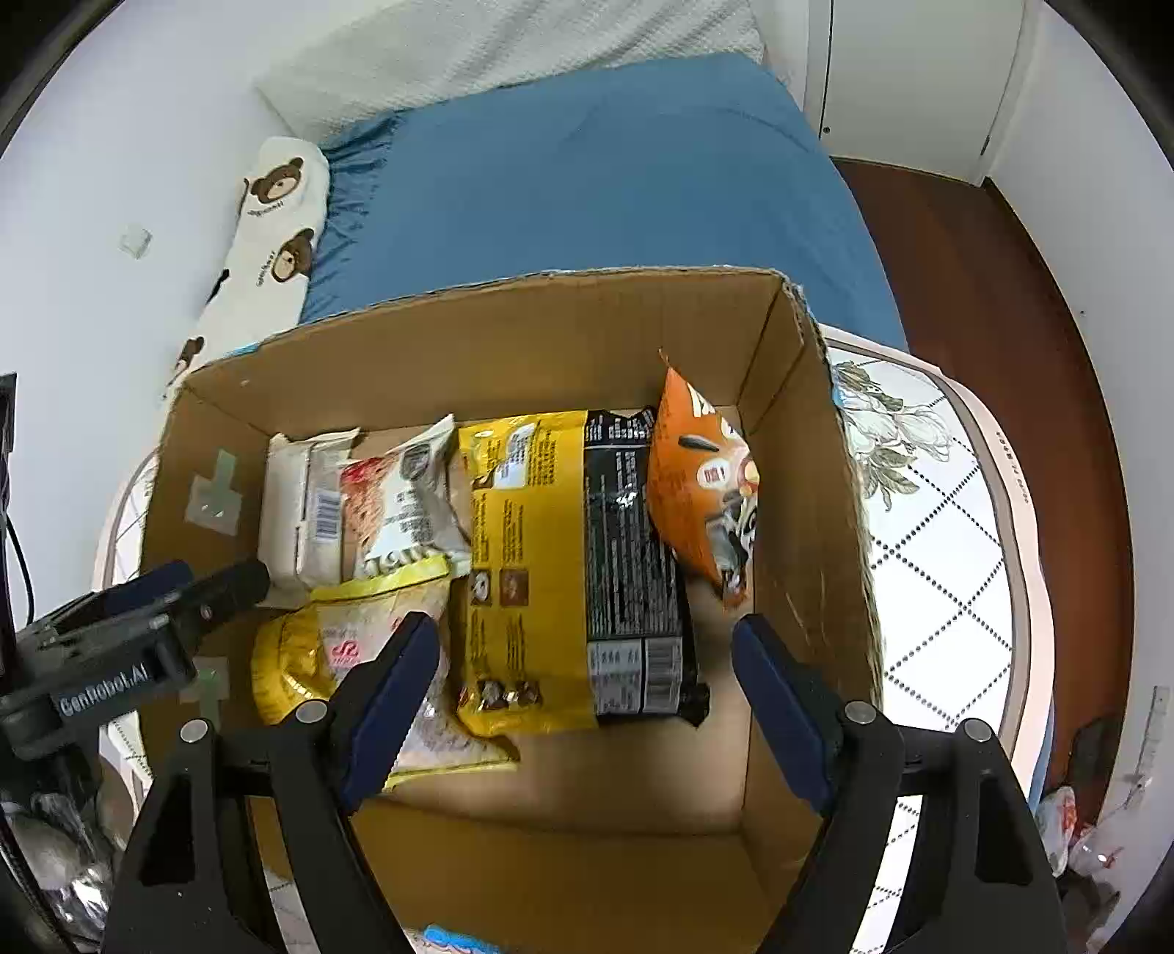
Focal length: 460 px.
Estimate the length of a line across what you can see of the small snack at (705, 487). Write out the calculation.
Actual size ~ 4.7 cm
Endpoints: (648, 483), (757, 491)
Apparent size = sqrt((757 - 648)**2 + (491 - 483)**2) = 109 px
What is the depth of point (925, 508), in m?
0.219
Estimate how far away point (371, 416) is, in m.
0.255
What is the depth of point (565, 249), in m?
0.664
